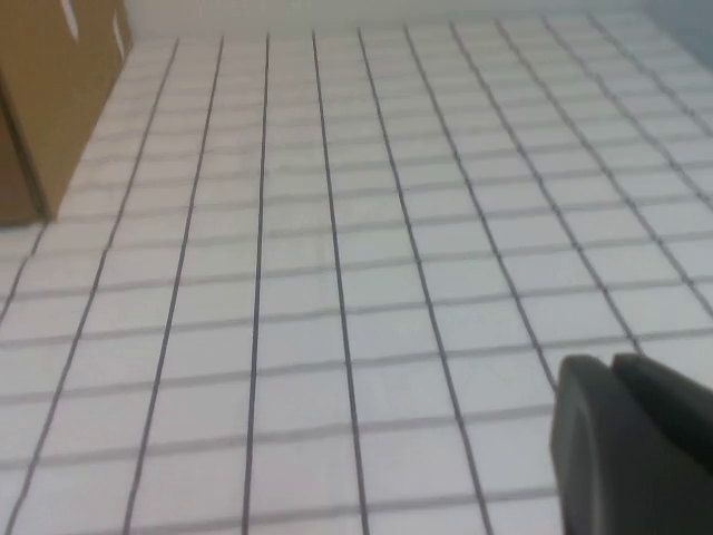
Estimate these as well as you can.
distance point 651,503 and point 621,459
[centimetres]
around 1.0 cm
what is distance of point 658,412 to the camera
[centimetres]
around 9.3 cm
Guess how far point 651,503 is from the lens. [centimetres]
around 7.1 cm
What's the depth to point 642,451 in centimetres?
around 8.2 cm
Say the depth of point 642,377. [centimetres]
around 10.3 cm
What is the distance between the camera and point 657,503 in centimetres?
around 7.1 cm
